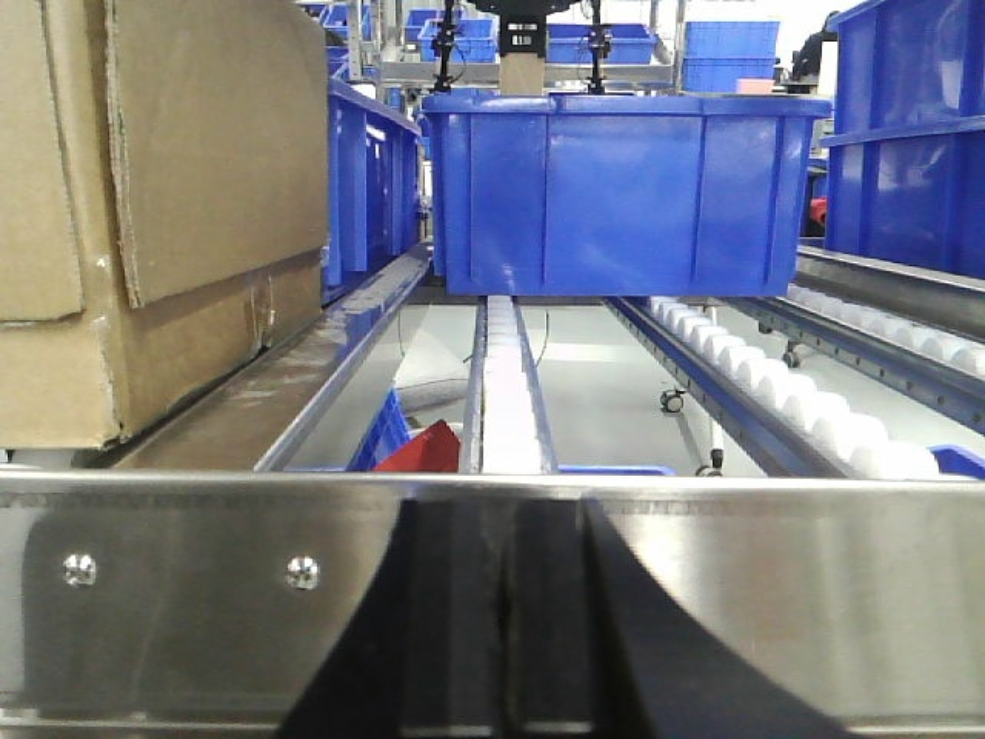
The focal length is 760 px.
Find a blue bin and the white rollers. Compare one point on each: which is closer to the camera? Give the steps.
Blue bin: pixel (614, 191), depth ≈ 66.7 cm
White rollers: pixel (770, 385), depth ≈ 42.3 cm
Comparison: 42.3 < 66.7
Closer: white rollers
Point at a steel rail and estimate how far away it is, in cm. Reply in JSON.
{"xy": [185, 568], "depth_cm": 20.8}
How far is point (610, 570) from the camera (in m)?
0.090
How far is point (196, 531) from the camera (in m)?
0.208
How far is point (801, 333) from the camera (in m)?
0.670
